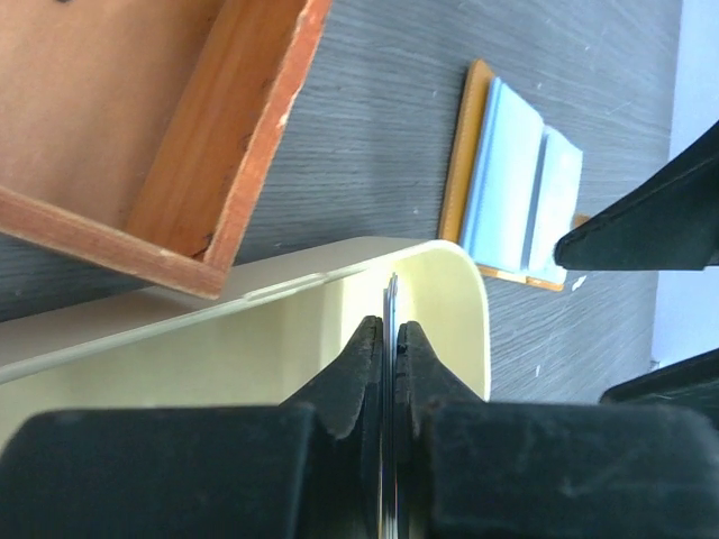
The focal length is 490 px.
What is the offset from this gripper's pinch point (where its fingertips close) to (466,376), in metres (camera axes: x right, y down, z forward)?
(0.036, 0.026, 0.049)

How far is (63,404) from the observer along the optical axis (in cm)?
12.7

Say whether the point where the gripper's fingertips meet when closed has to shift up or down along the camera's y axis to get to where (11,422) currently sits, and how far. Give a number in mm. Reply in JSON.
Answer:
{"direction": "down", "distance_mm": 18}

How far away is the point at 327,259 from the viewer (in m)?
0.156

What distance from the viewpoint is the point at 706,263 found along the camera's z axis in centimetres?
18.7

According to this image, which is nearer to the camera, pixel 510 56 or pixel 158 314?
pixel 158 314

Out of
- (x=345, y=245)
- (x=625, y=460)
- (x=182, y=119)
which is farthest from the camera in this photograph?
(x=345, y=245)

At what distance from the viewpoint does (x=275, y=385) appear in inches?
6.83

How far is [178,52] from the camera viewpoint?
136 mm

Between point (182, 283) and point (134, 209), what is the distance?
0.047m

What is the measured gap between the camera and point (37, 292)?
0.122 metres

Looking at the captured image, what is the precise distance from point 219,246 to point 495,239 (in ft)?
0.619

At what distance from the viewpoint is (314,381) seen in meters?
0.096

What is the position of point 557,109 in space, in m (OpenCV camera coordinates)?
(0.135, -0.109, 0.320)

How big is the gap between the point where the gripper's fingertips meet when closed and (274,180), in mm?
64

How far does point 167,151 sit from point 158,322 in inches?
1.97

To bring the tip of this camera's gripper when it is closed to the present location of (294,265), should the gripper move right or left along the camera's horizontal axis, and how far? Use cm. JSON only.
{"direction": "left", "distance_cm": 2.8}

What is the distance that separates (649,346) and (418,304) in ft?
1.752

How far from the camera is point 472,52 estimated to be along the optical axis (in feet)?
0.797

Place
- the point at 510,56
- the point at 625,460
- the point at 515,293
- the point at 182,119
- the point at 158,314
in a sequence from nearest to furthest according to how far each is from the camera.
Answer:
the point at 625,460 → the point at 158,314 → the point at 182,119 → the point at 510,56 → the point at 515,293

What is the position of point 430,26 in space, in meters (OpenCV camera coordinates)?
(0.032, -0.110, 0.217)

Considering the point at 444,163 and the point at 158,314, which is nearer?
the point at 158,314

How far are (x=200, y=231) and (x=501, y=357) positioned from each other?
0.237 meters

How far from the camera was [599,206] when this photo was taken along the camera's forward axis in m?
0.401

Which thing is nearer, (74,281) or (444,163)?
(74,281)

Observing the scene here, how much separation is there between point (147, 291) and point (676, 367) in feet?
0.485

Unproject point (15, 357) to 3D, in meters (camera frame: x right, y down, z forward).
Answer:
(-0.061, 0.016, 0.090)
